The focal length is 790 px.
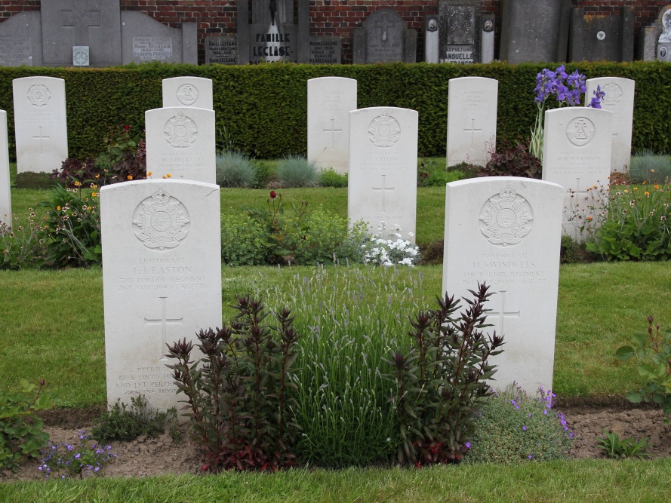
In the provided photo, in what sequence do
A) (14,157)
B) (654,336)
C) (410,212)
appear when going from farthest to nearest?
(14,157), (410,212), (654,336)

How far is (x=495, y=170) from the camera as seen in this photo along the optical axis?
10583 millimetres

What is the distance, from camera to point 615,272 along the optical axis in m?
7.07

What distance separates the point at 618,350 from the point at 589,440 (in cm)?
52

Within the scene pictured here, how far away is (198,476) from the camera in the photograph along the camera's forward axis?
11.7ft

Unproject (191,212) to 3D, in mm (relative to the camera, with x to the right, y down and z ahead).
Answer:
(-775, -211, 4263)

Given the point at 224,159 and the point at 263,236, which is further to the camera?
the point at 224,159

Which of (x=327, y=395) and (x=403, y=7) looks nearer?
(x=327, y=395)

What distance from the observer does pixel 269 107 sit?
46.7 feet

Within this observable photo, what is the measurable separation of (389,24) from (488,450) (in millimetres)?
16414

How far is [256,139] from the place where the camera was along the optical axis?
14.3 m

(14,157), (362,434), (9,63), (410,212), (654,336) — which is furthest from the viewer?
(9,63)

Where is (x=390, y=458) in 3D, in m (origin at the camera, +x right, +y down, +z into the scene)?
(0.27, 1.02, 3.88)

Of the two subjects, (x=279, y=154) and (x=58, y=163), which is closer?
(x=58, y=163)

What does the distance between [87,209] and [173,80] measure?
205 inches

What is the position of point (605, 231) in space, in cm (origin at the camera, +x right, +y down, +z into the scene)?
(267, -19, 782)

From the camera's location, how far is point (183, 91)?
40.1 feet

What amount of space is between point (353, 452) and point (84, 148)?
11655 millimetres

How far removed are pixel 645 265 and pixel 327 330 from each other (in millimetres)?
4241

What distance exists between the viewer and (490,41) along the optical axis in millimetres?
19073

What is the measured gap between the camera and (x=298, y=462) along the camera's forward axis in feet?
12.5

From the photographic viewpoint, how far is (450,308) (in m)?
4.00

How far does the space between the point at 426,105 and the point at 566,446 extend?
1121 cm
